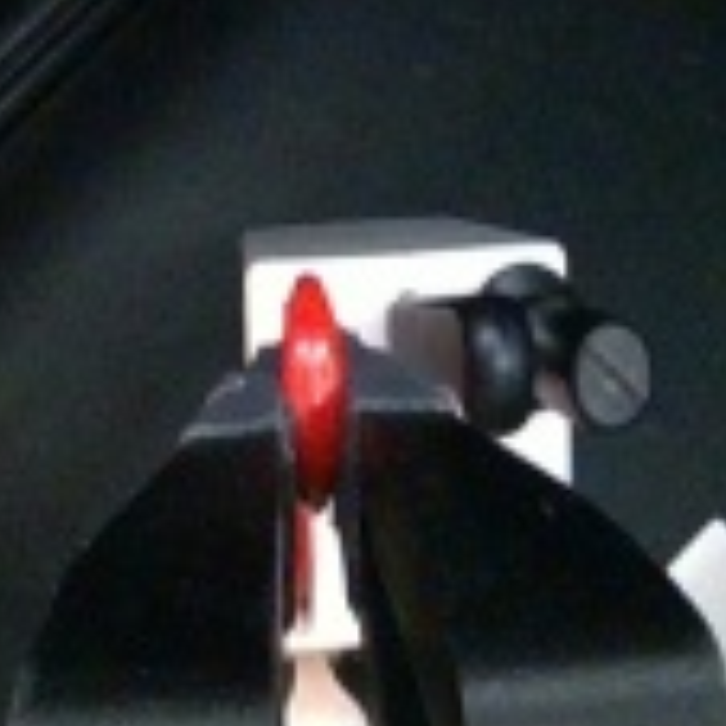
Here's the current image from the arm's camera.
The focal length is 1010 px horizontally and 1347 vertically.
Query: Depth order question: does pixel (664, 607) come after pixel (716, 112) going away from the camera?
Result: No.
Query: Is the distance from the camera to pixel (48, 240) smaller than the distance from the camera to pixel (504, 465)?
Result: No.
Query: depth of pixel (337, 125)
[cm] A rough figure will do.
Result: 37 centimetres.
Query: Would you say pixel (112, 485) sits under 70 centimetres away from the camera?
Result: Yes.
